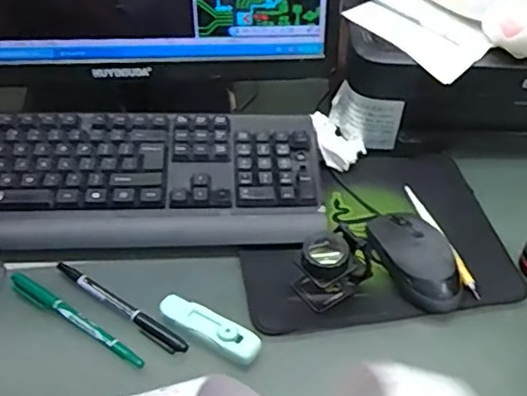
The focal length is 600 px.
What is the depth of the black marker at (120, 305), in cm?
48.5
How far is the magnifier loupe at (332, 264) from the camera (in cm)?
50.7
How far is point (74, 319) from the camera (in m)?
0.467
